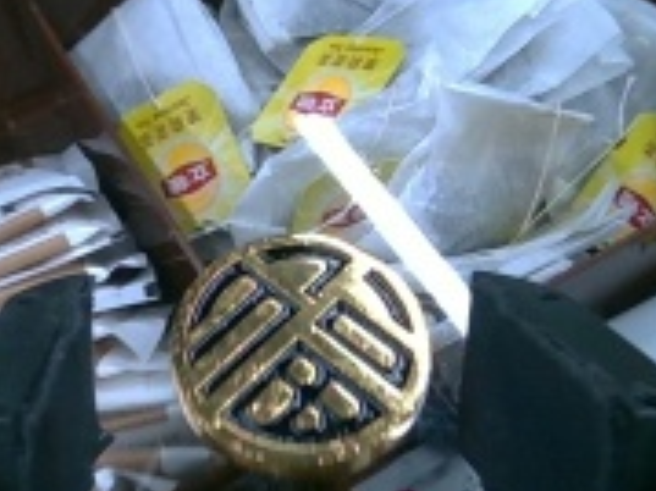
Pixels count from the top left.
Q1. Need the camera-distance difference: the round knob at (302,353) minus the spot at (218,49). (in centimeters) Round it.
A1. about -8 cm

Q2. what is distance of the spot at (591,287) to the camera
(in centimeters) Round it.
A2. about 15 cm

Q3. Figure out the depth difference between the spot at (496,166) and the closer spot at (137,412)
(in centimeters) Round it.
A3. about 4 cm

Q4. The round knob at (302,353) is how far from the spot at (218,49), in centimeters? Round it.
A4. about 10 cm

